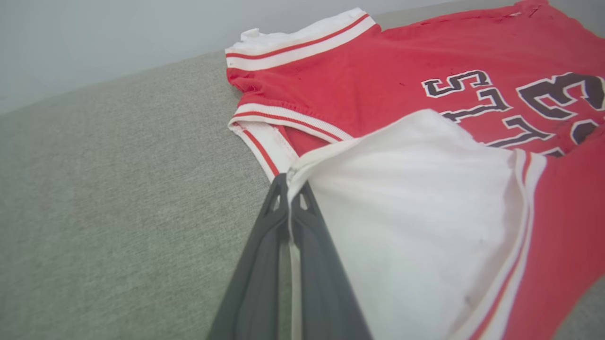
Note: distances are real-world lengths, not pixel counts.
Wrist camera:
**Question:** Find the distance between point [246, 221] and point [352, 125].
**Answer:** ~3.9 in

**Question:** Give the depth of point [340, 138] relative to the camera.
**Answer:** Somewhere near 6.3 in.

**Question:** Tell me which of point [246, 221] and point [374, 277] is more distant from the lens.
**Answer:** Farther: point [246, 221]

**Question:** Could you tell me how far apart point [374, 277] and point [246, 113] really are?
**Answer:** Estimated: 5.3 in.

